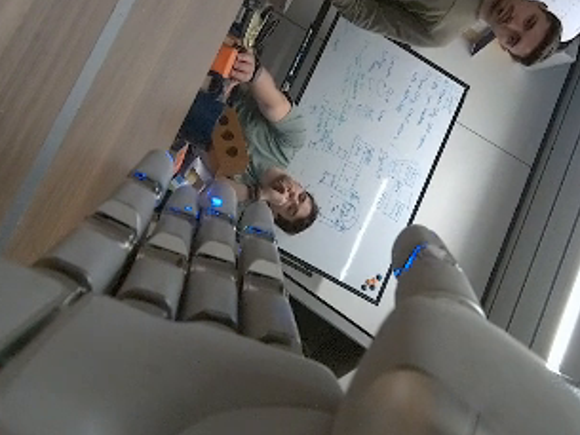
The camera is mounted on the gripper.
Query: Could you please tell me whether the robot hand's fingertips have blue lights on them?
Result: Yes, they do.
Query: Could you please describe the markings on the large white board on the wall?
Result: It has handwriting and sketched diagrams in blue and green.
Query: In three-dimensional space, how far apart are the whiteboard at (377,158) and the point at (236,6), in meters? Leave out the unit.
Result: 1.71
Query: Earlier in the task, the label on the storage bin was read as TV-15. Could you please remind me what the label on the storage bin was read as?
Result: TV-15
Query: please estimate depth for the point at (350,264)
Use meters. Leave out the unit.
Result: 2.12
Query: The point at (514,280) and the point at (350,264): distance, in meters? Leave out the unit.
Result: 0.94
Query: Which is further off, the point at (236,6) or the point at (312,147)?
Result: point at (312,147)
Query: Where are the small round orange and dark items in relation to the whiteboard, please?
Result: They are on the whiteboard, clustered near one of its corners.
